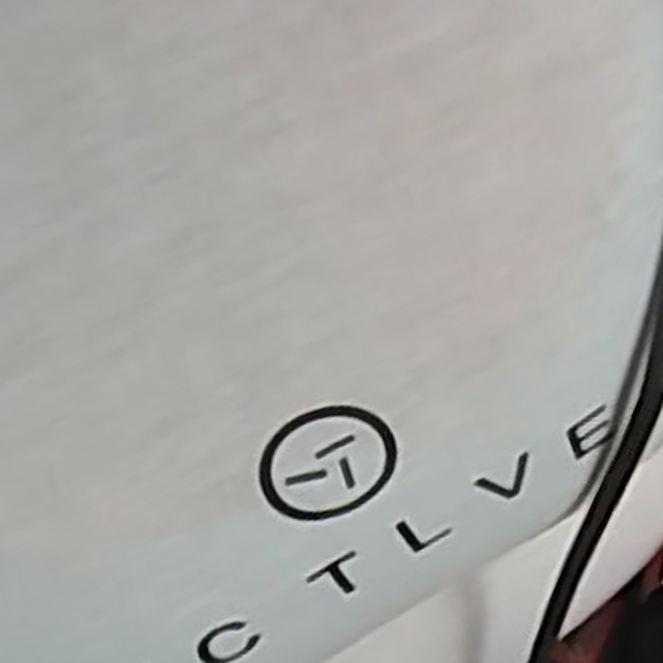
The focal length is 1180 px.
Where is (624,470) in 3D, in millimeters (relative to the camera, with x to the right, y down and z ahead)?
(60, 28, 240)

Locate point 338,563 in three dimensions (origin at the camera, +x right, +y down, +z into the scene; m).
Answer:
(0.002, 0.042, 0.222)

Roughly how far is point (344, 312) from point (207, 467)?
35 millimetres

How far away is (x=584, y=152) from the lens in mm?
195

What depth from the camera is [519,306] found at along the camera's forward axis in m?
0.205

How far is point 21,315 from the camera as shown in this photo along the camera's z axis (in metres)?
0.187

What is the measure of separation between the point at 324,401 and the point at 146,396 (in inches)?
1.19

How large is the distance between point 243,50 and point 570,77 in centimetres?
5.4

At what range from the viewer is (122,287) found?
0.188m

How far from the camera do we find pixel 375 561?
227 mm

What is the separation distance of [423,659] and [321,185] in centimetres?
15.8

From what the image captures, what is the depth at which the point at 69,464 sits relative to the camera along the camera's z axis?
0.198 m

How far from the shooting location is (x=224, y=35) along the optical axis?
175 mm

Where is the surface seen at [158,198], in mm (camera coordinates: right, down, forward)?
(-27, -21, 183)

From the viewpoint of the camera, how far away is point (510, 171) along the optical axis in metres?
0.193

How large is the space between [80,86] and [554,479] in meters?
0.120

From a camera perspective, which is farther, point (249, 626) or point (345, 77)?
point (249, 626)

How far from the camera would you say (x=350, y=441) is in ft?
0.684

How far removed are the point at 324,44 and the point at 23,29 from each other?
44mm
